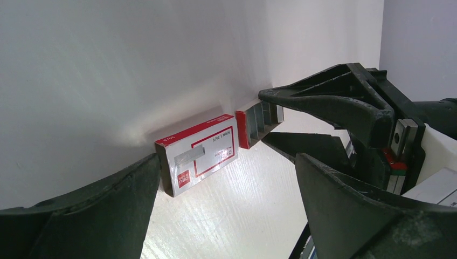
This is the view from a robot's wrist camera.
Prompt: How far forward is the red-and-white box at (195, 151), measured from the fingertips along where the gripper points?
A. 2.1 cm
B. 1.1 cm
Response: B

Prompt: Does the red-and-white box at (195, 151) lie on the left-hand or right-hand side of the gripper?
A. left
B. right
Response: A

